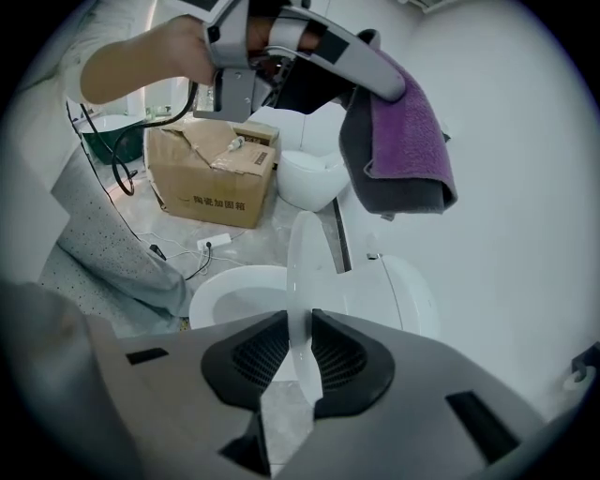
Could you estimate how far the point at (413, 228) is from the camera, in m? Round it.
0.59 m.

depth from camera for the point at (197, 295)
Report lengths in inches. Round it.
13 in.

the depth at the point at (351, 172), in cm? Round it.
13 cm.

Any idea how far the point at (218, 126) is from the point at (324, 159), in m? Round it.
0.96 m.

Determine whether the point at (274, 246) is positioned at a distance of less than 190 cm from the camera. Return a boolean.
True

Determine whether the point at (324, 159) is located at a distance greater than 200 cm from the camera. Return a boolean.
False

